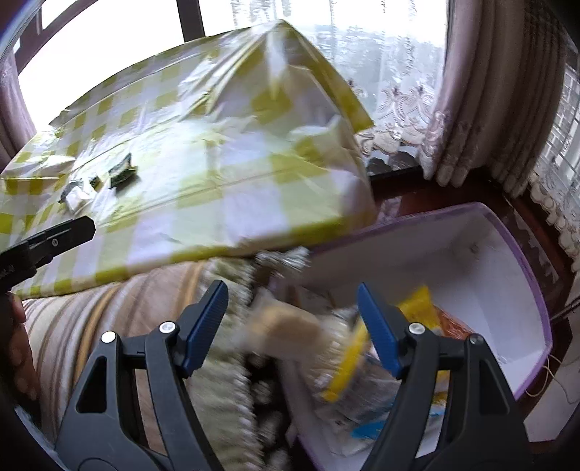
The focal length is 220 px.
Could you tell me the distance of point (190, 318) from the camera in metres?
0.078

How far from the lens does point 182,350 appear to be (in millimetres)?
62

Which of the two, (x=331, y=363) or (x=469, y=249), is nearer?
(x=331, y=363)

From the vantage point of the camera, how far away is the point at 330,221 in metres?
0.197

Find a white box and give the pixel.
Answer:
[521,290]

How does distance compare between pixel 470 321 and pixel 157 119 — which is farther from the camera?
pixel 157 119

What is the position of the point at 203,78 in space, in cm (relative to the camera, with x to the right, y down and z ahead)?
(-18.2, -29.9, 35.5)

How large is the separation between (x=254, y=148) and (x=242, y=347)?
226 mm

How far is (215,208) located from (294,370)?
6.54 inches

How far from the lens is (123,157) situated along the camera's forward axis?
31.9 cm

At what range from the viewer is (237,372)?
118mm

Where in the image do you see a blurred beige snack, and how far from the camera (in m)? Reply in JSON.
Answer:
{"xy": [286, 328], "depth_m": 0.134}

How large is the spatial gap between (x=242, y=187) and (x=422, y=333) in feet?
0.681

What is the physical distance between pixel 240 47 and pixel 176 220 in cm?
32.8

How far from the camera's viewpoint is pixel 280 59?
9.72 inches

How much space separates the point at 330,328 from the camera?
156 millimetres

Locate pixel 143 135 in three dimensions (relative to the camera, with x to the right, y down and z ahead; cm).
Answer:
(-30.6, -18.4, 35.1)

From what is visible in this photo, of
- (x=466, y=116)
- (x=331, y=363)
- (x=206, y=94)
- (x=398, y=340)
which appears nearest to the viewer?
(x=398, y=340)

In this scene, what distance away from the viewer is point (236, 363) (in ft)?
0.405
